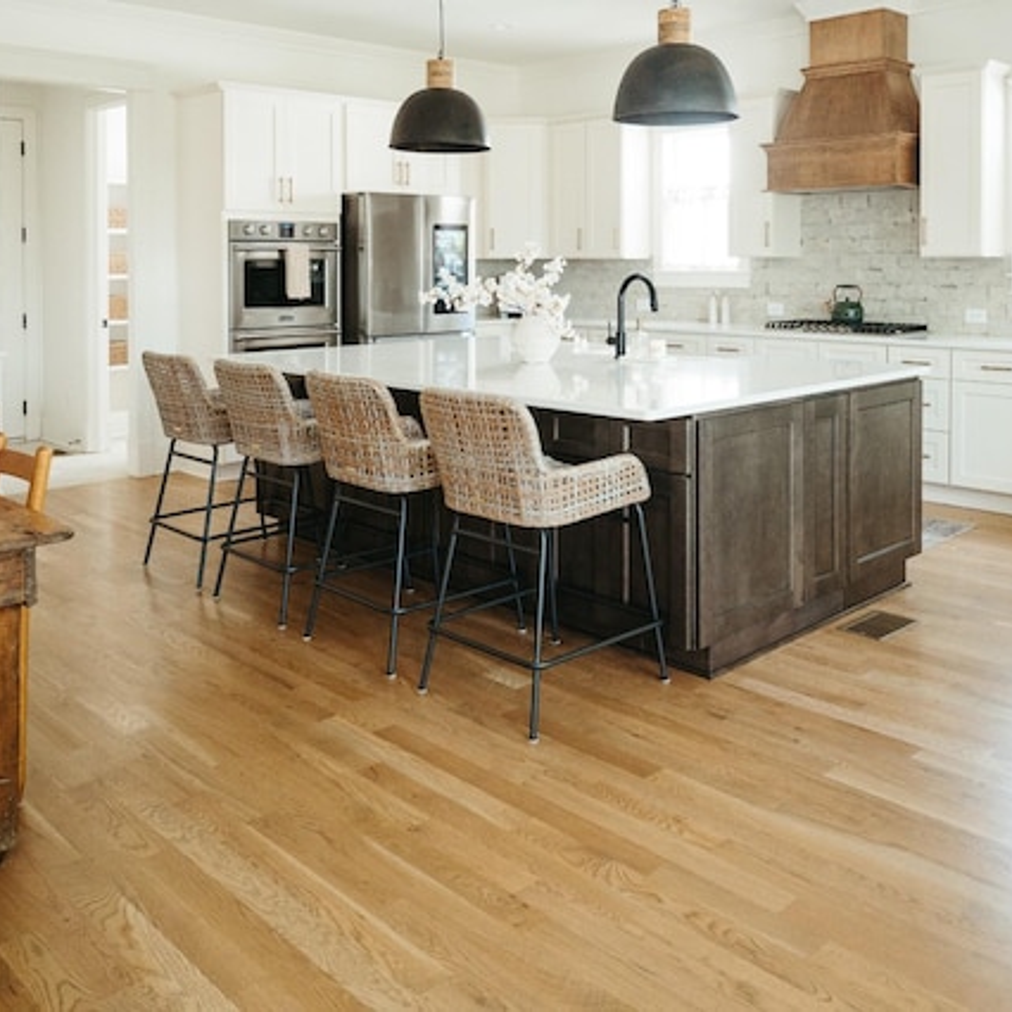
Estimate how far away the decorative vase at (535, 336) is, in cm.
495.3
